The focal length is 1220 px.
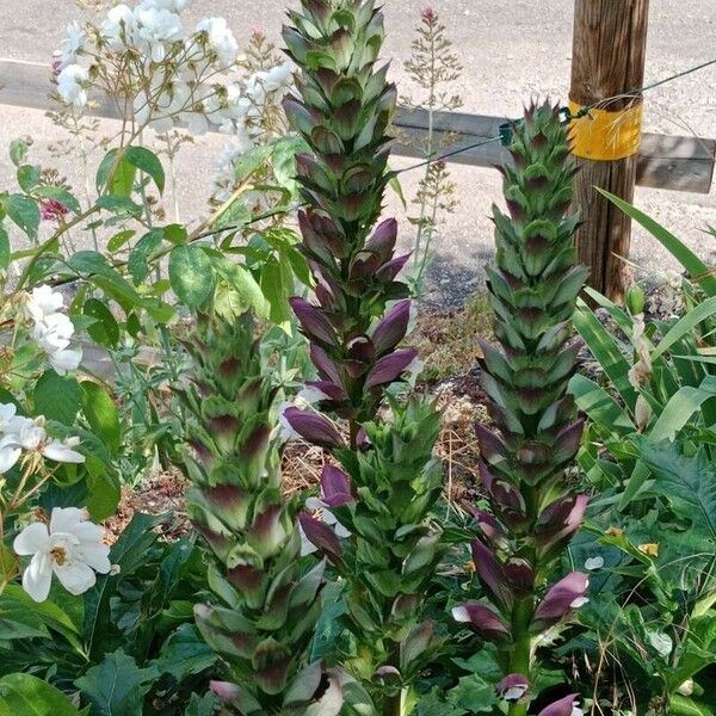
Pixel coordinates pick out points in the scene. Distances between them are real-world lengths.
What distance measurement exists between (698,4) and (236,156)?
5.91m

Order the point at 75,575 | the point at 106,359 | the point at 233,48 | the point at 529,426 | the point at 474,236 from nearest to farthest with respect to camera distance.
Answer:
the point at 529,426, the point at 75,575, the point at 233,48, the point at 106,359, the point at 474,236

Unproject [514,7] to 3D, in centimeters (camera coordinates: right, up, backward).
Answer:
(106, 238, -828)

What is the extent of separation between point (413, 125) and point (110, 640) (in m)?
3.47

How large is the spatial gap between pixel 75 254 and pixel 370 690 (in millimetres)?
1123

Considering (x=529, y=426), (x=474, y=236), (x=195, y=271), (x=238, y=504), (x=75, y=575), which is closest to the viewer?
(x=238, y=504)

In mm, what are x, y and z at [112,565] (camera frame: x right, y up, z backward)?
(-422, -357, -2104)

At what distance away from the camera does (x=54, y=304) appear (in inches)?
77.9

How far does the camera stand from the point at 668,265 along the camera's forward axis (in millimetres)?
5324

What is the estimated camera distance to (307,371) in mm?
3312

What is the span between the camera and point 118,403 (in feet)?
12.0

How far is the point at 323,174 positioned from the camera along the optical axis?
1393mm

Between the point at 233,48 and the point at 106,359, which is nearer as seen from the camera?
the point at 233,48

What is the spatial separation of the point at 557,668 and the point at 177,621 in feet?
2.07

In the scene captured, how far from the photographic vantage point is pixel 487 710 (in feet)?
5.54

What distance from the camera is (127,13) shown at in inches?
99.0

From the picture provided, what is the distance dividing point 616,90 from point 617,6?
27 cm

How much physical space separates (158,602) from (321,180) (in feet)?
3.09

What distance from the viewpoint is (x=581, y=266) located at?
1251 millimetres

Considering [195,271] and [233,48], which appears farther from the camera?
[233,48]

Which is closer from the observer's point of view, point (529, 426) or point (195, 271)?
point (529, 426)

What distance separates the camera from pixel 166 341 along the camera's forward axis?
117 inches

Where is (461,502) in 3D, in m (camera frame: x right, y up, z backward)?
(0.25, -0.35, -2.98)
